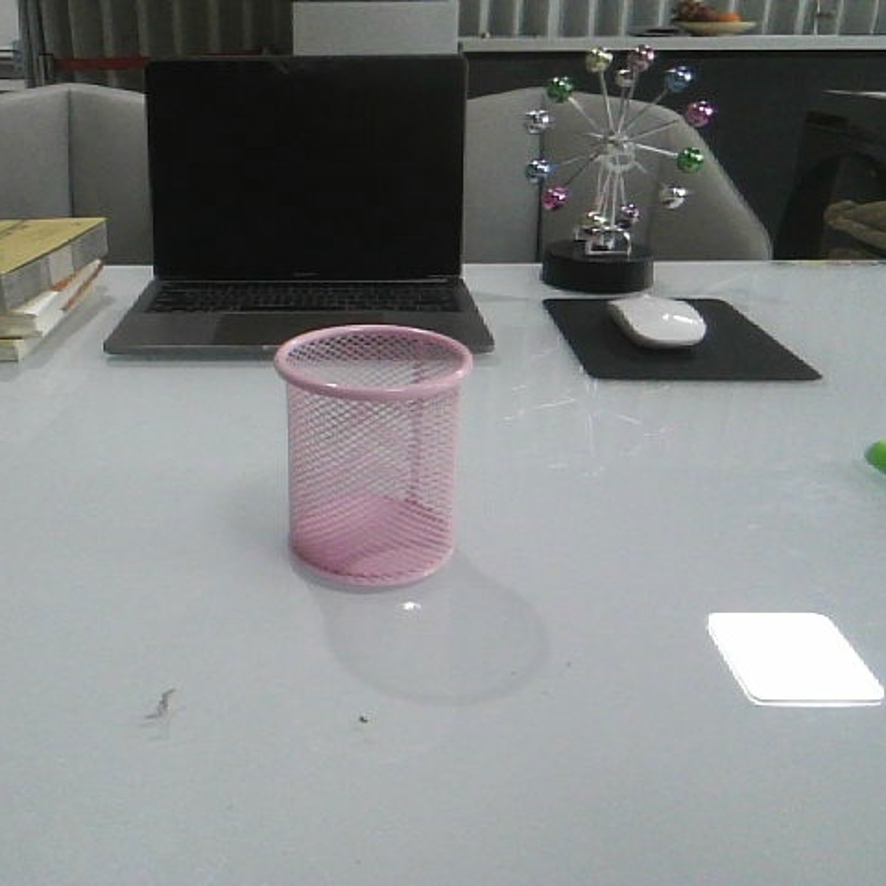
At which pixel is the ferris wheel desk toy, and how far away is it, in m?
(602, 257), 0.857 m
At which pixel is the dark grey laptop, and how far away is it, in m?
(288, 198), 0.873 m
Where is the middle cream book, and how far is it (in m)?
(37, 314), 0.704 m
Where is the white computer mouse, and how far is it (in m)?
(659, 322), 0.694 m
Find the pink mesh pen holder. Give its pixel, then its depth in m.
(373, 410), 0.380 m
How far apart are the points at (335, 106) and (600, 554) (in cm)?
56.9
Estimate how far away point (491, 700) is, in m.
0.347
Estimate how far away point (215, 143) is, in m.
0.864
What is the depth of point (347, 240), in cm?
87.8
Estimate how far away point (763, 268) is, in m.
0.940
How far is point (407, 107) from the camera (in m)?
0.852
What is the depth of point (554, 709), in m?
0.341
